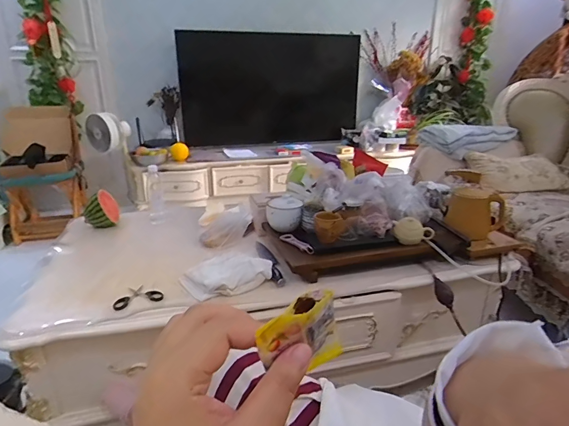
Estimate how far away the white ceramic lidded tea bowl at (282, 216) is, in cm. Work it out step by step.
Edge pixels: (284, 195), (284, 233)
Physical size parallel to the image plane ≈ 12.5 cm
Apparent size = 233 − 195 = 38 px
Focal length ≈ 380 px
Distance from the camera = focal length × physical size / apparent size = 380 × 12.5 / 38 = 125.0 cm
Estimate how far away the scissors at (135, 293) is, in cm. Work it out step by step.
Edge pixels: (112, 305), (163, 293)
Physical size parallel to the image plane ≈ 13.8 cm
Apparent size = √((163 − 112)² + (305 − 293)²) = 52 px
Distance from the camera = focal length × physical size / apparent size = 380 × 13.8 / 52 = 100.8 cm
